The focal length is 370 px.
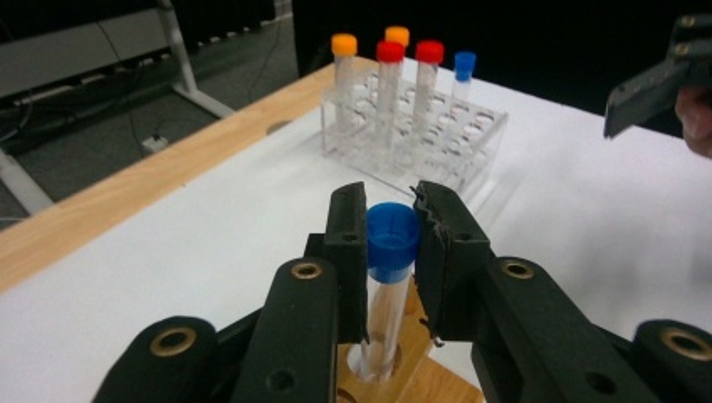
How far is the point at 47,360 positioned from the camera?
228mm

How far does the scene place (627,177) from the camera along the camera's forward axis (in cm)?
37.3

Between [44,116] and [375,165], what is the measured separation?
6.173ft

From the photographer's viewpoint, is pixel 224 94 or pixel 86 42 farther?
pixel 224 94

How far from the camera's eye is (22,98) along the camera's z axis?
160.1 centimetres

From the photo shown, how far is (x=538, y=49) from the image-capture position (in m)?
0.808

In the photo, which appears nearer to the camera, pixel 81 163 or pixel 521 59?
pixel 521 59

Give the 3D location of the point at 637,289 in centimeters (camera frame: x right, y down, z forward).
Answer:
(21.4, 6.7, 27.5)

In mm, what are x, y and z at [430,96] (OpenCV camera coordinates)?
(64, -91, 315)

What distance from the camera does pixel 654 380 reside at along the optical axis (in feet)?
0.176

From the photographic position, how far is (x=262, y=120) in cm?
47.8

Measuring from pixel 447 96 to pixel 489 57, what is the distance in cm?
67.2

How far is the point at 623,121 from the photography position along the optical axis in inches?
7.36

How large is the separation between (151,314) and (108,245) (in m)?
0.085

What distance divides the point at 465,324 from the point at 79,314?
0.915 feet

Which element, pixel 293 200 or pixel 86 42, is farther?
pixel 86 42

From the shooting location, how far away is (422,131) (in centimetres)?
30.3

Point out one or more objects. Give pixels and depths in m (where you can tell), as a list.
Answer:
- blue-capped tube [390, 277]: 0.093 m
- clear plastic rack [471, 133]
